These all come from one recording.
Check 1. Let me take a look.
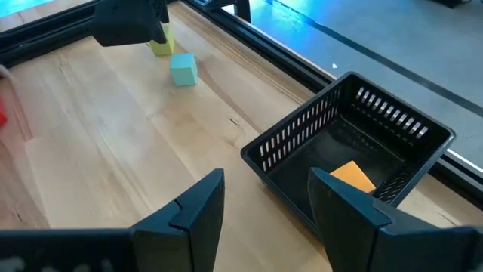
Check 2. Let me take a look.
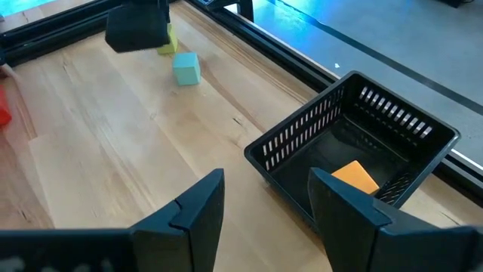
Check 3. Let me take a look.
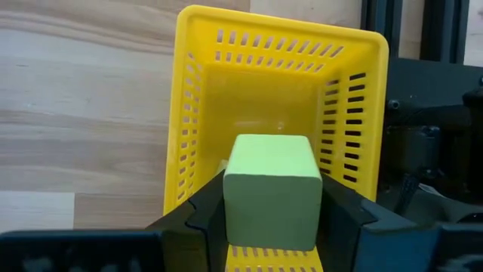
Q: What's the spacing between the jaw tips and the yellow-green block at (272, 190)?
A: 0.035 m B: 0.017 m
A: A: 0.035 m
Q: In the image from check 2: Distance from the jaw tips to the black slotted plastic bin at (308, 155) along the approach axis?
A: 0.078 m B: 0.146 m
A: B: 0.146 m
